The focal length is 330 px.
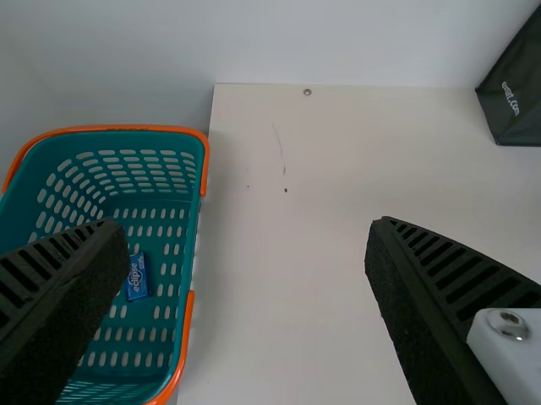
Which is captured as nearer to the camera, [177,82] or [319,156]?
[319,156]

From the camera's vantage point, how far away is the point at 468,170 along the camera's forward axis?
0.53 metres

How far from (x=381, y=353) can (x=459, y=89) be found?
502mm

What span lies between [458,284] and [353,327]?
0.37m

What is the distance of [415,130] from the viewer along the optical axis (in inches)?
22.32

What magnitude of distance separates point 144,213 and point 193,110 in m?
0.23

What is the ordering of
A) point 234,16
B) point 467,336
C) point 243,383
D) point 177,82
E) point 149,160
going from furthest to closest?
1. point 177,82
2. point 149,160
3. point 234,16
4. point 243,383
5. point 467,336

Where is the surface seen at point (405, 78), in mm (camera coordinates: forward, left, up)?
(599, -246, 217)

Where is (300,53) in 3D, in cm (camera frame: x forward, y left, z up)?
(55.0, -5.0, 24.1)

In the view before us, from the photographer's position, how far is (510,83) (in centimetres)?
53.2

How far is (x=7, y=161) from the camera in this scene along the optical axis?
570 millimetres

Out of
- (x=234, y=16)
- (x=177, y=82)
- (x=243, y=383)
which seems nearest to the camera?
(x=243, y=383)

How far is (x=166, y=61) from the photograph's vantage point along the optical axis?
559 millimetres

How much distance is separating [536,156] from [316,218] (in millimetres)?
397

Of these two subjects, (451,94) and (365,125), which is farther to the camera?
(451,94)

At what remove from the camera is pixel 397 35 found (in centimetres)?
52.3

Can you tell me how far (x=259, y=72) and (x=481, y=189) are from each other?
0.41 metres

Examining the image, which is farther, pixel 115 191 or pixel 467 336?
pixel 115 191

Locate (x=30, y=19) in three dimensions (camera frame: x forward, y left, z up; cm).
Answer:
(49.4, 36.2, 26.9)

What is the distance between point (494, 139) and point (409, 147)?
0.503ft

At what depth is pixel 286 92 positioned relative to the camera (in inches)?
23.55

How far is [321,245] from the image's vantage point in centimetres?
46.6

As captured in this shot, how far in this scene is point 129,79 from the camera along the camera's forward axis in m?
0.59
